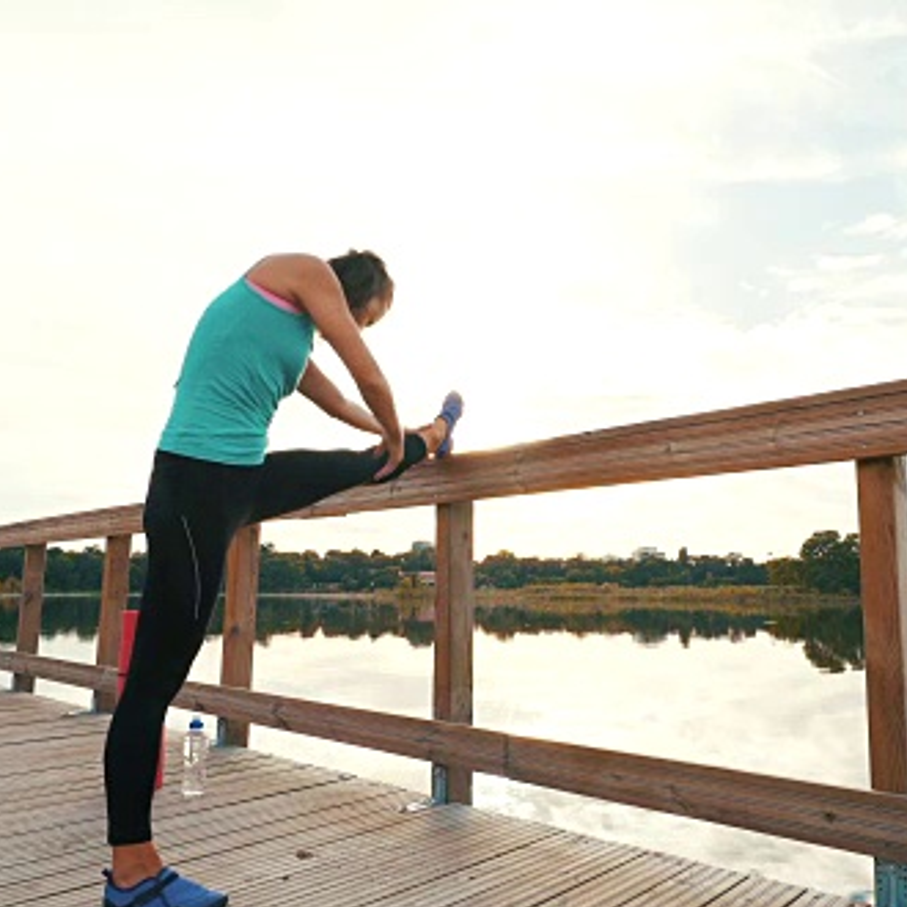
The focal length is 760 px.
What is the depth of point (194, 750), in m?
3.076
